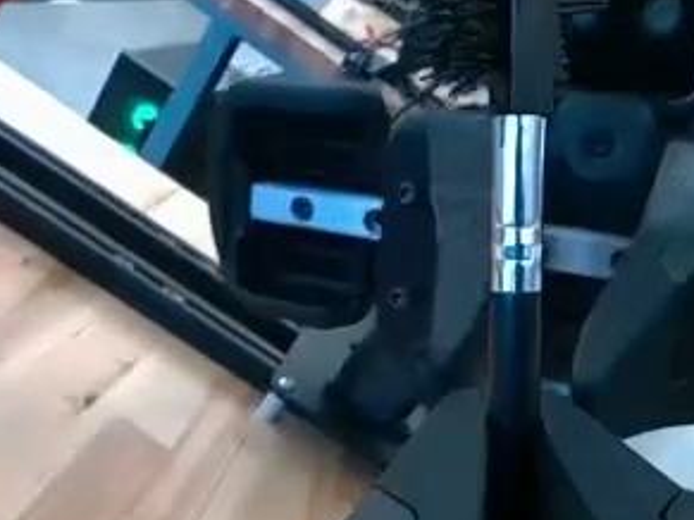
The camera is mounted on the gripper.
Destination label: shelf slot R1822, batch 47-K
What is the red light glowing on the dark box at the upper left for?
The light on that box is green, not red, and the photo doesn't show what it's for.
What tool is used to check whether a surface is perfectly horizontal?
A spirit level
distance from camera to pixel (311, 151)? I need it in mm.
The camera is 199 mm from pixel (311, 151).
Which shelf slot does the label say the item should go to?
The label says it should go to shelf slot R1822.
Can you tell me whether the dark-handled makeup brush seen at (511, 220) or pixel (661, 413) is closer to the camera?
The dark-handled makeup brush seen at (511, 220) is nearer.
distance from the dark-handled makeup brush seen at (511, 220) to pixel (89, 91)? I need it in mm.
Around 2995 mm.
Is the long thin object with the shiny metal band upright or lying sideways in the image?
Upright in the image
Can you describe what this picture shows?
A close view from a robot's wrist or hand-held gripper shows dark gripper parts and a long black object with a shiny silver band, above a wooden surface edged by a black rail.
